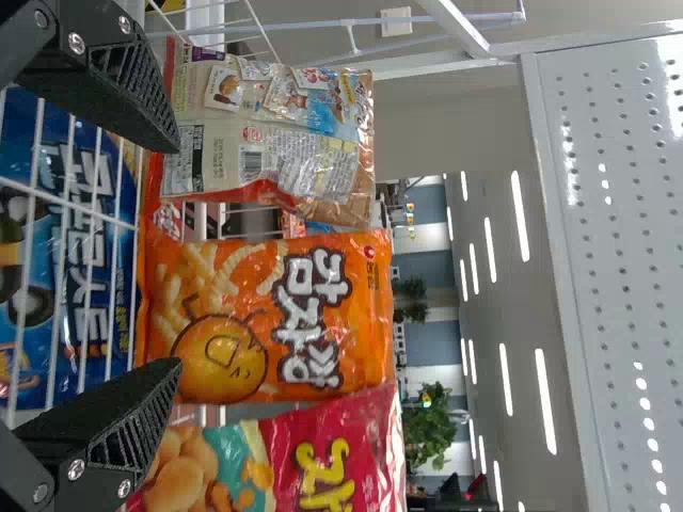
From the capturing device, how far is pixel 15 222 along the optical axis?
32.9 centimetres

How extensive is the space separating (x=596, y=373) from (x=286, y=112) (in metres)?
0.341

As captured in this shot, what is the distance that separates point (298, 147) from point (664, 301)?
33.2 centimetres

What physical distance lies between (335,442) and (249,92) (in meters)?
0.301

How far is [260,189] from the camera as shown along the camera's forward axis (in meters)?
0.360

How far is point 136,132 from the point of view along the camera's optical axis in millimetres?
146

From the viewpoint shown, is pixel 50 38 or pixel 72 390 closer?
pixel 50 38

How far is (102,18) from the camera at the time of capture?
114mm

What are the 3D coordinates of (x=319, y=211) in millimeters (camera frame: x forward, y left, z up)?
(372, 23, 37)

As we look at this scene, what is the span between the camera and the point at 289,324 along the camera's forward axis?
1.125 feet

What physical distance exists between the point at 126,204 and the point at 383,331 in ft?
0.829

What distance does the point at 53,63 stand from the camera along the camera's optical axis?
0.106 meters

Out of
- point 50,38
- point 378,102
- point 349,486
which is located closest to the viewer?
point 50,38

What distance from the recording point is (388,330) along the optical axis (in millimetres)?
387

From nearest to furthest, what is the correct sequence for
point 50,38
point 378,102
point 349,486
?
point 50,38 < point 349,486 < point 378,102

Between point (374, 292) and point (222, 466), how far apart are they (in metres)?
0.183

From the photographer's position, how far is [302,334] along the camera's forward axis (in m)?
0.346

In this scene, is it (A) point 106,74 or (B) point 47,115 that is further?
(B) point 47,115

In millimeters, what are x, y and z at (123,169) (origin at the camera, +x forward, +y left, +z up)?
(365, 195, 74)

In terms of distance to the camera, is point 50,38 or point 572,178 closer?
point 50,38

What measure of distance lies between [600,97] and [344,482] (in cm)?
40.9

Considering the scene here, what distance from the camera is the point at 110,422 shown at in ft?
0.354

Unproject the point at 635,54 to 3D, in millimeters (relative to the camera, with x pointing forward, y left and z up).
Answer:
(394, -274, 189)
